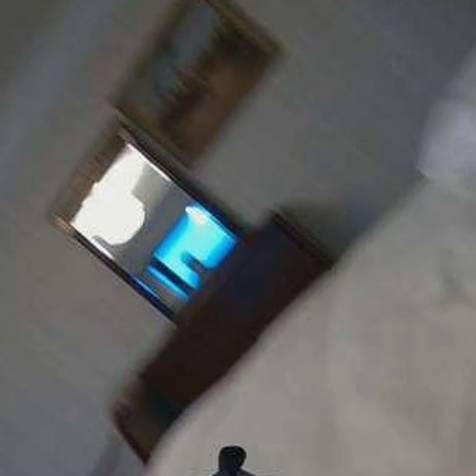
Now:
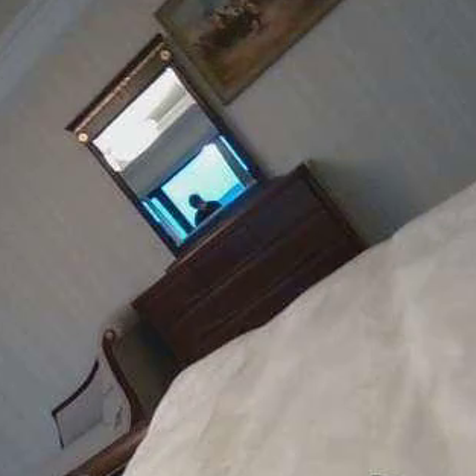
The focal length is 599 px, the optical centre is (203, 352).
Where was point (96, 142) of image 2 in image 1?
[74, 224]
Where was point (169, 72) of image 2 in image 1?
[130, 148]
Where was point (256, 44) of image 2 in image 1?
[208, 110]
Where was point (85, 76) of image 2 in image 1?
[57, 170]
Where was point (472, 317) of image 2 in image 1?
[375, 319]
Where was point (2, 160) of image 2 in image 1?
out of view
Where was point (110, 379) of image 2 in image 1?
[131, 454]
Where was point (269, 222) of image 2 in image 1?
[251, 271]
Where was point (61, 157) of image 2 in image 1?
[48, 247]
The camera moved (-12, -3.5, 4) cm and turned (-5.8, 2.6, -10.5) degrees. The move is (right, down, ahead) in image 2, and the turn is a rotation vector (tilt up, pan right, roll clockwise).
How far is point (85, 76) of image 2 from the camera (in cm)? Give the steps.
Same point in image 1: (57, 170)
Lens distortion: small
With the camera's turn undone = (57, 170) rotated by (5.8, -2.6, 10.5) degrees = (65, 71)
Parallax in x = 65 − 85 = -20 px
Pixels from centre = 65 − 203 = -138 px
Depth = (focal length × move right − pixels from centre × move ahead) / parallax = (599 × (-12) − (-138) × 4) / (-20) = (-7188 − (-552)) / (-20) = -6636 / (-20) = 331.8 cm
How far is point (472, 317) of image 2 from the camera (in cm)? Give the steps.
Same point in image 1: (375, 319)
Lens distortion: small
With the camera's turn undone = (375, 319) rotated by (5.8, -2.6, 10.5) degrees = (356, 288)
Parallax in x = 356 − 472 = -116 px
Pixels from centre = 356 − 203 = 153 px
Depth = (focal length × move right − pixels from centre × move ahead) / parallax = (599 × (-12) − 153 × 4) / (-116) = (-7188 − 612) / (-116) = -7800 / (-116) = 67.2 cm
